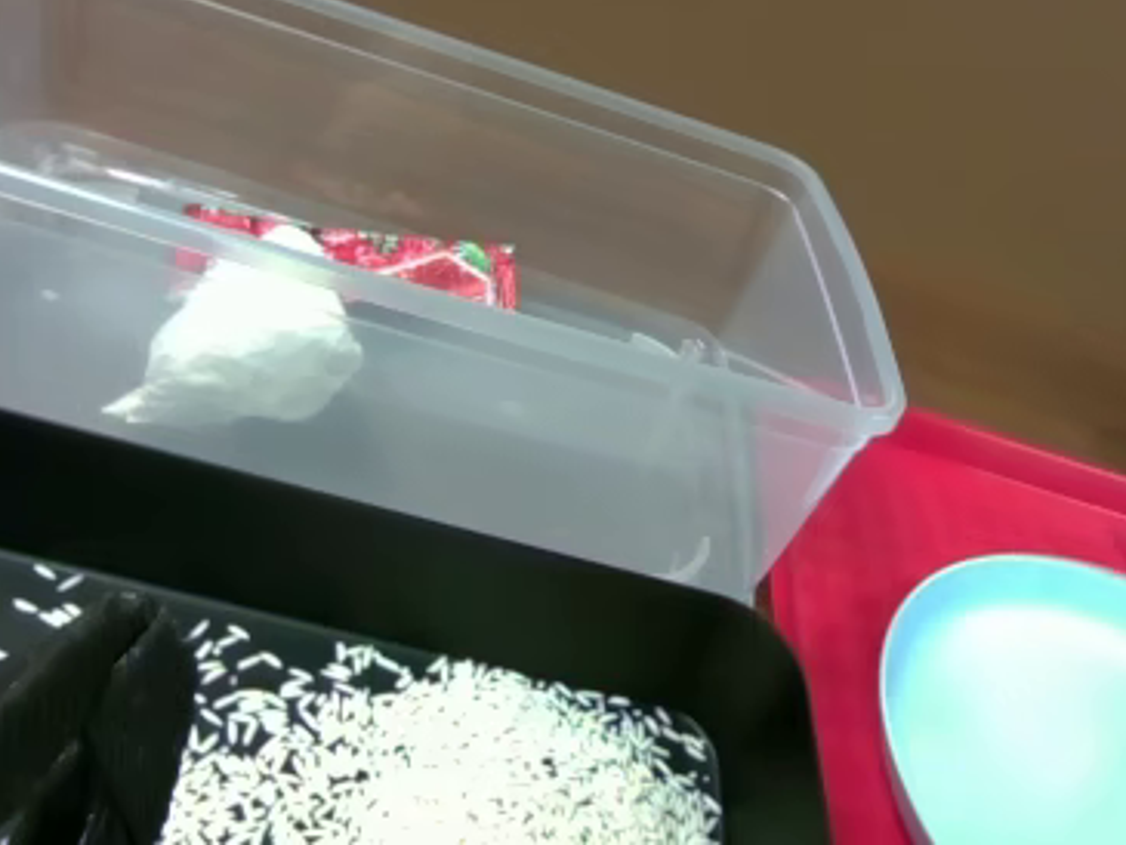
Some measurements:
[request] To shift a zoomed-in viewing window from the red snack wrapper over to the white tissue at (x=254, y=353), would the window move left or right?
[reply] left
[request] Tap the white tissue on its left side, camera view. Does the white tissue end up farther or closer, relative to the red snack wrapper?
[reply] closer
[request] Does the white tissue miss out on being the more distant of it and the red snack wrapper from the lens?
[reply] yes
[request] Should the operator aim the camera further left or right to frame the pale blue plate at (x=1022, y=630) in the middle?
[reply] right
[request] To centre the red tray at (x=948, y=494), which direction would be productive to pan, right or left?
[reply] right
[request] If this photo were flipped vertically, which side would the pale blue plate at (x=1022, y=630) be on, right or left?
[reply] right
